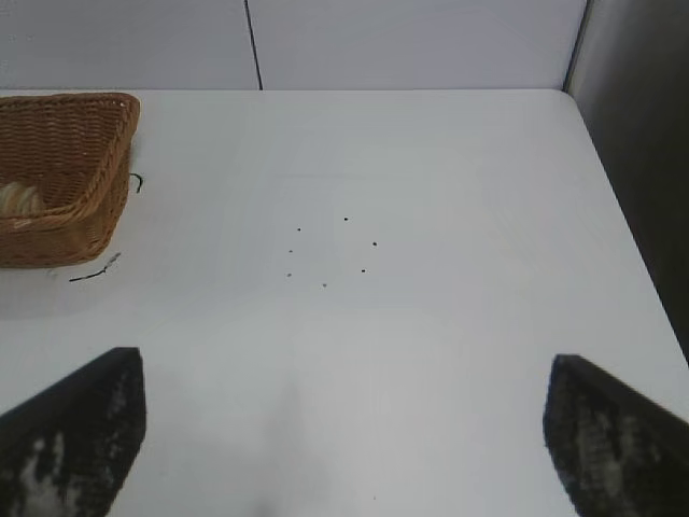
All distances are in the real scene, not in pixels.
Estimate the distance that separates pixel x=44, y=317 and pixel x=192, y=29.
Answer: 15.7 inches.
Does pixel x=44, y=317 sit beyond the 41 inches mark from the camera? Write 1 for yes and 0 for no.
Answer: 0
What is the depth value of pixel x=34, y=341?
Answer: 16.7 inches.
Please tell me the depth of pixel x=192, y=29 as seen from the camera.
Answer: 26.5 inches.
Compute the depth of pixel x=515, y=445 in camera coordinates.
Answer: 14.3 inches.
